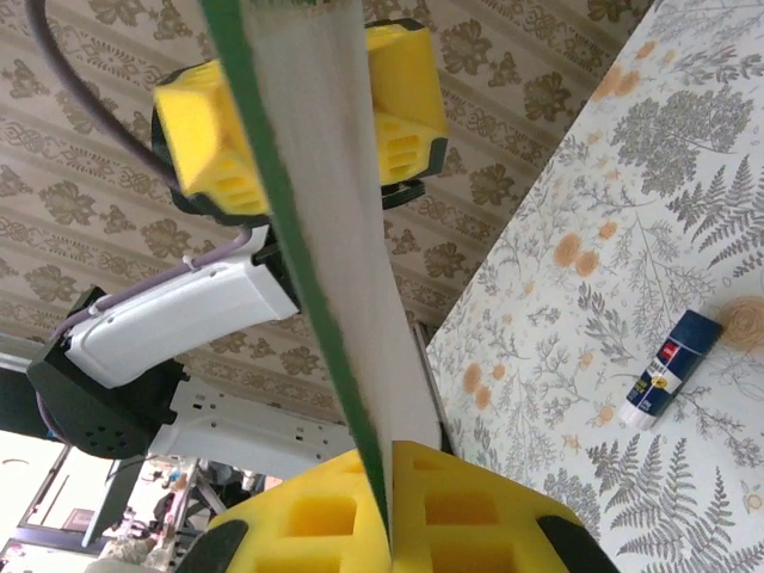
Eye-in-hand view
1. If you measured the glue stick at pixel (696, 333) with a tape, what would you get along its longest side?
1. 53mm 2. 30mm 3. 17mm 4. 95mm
4
